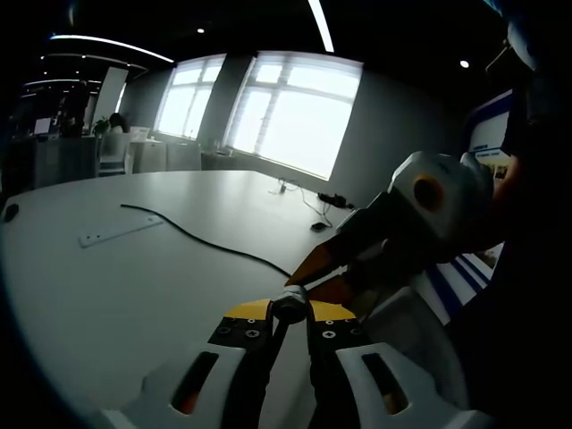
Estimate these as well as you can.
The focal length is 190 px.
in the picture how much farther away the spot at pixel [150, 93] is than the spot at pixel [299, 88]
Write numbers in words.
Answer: one hundred five centimetres
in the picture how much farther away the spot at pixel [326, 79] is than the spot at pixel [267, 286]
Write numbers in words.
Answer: one hundred seventy-one centimetres
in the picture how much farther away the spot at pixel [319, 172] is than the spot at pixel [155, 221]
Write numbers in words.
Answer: one hundred ninety-five centimetres
